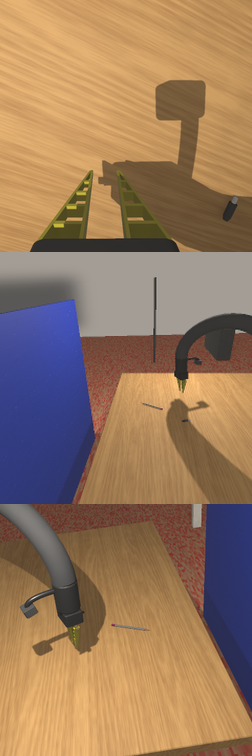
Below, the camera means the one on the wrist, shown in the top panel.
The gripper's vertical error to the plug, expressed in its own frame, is 8.8 cm down.
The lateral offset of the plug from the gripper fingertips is 18.8 cm right.
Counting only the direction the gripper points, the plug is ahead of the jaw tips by 3.5 cm.
